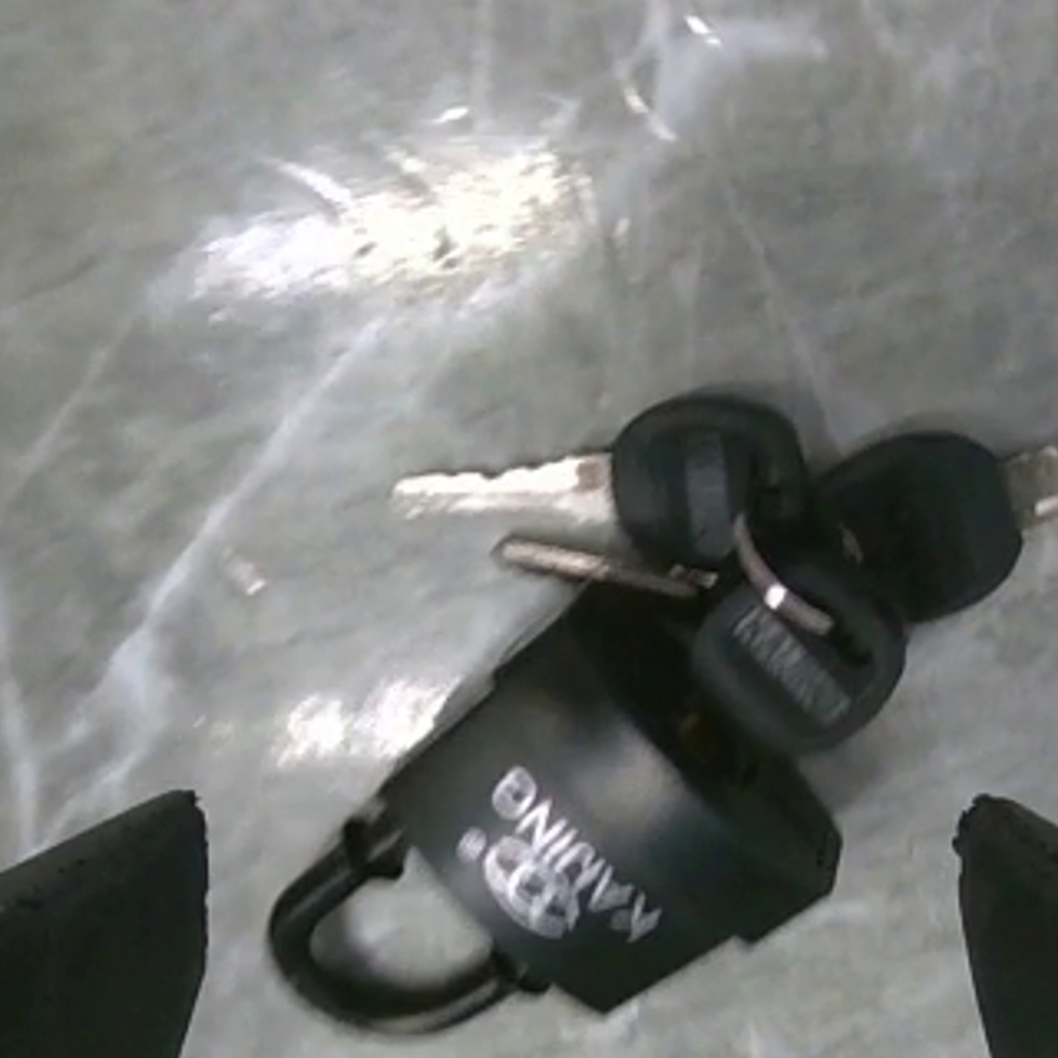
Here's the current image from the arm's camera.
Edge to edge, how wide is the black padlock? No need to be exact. 51 millimetres, roughly.
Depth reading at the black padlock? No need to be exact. 187 millimetres.
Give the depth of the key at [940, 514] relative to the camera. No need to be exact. Its depth is about 179 millimetres.
